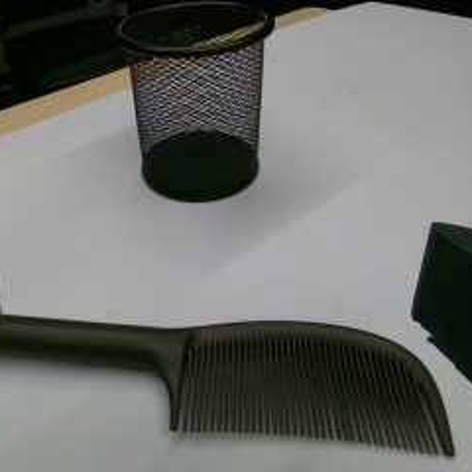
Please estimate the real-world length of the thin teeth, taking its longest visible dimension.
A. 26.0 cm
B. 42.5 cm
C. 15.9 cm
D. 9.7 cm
D. 9.7 cm
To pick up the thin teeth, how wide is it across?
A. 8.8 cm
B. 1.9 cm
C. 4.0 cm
C. 4.0 cm
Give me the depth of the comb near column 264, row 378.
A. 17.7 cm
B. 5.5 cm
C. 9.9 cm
A. 17.7 cm
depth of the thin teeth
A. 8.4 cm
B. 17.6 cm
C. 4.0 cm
B. 17.6 cm
